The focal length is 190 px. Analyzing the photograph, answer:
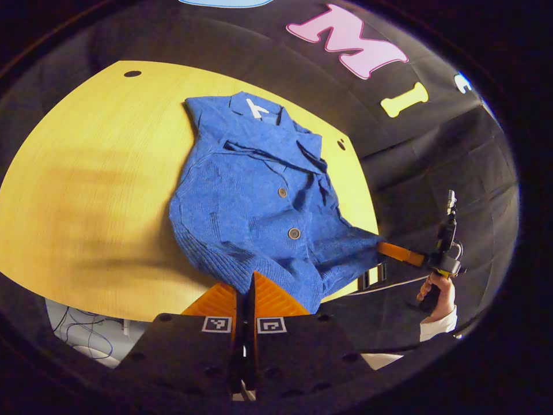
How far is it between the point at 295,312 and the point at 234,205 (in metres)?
0.258

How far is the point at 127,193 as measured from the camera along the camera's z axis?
0.218 meters

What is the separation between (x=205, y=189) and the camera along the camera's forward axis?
296mm

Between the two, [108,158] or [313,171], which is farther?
[313,171]

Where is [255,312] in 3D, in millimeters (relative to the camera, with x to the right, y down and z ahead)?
(-9, 65, 85)

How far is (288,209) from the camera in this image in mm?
404

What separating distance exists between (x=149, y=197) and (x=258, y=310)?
0.852 ft

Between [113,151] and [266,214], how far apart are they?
32.7 cm

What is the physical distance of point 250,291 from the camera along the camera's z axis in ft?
0.374

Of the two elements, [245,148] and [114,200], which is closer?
[114,200]

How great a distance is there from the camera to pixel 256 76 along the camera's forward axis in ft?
1.682

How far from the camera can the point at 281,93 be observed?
1.991ft

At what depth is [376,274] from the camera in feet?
2.053

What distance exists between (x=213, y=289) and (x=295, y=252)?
0.249 meters

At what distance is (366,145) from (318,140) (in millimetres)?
563

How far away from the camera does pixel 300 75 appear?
20.00 inches

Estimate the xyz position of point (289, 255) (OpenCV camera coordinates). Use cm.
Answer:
(2.6, 10.0, 33.3)

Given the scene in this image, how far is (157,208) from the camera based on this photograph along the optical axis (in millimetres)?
244

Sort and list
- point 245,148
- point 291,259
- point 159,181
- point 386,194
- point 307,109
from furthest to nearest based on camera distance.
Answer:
point 386,194, point 307,109, point 245,148, point 291,259, point 159,181

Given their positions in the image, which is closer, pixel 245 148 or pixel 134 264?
pixel 134 264

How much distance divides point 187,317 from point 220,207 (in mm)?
248

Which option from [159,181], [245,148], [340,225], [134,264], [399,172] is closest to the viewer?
[134,264]

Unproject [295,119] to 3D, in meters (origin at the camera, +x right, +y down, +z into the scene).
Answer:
(0.081, -0.366, 0.605)
